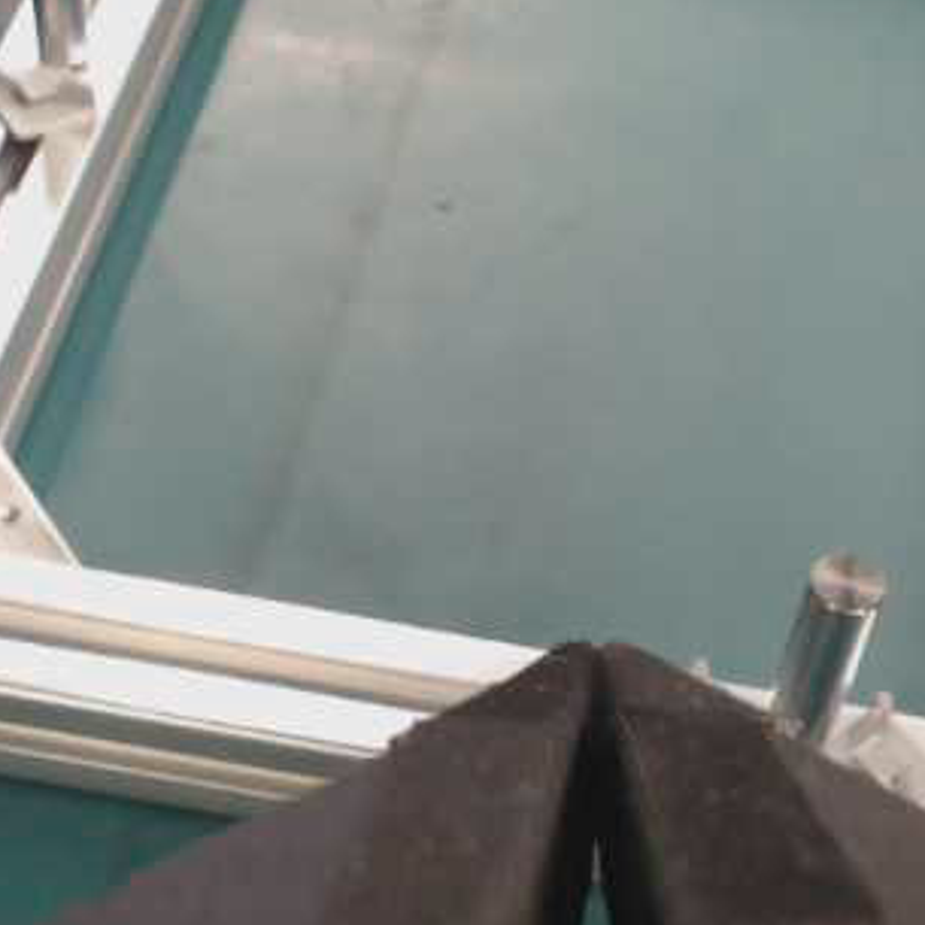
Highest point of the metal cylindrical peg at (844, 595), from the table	7 cm
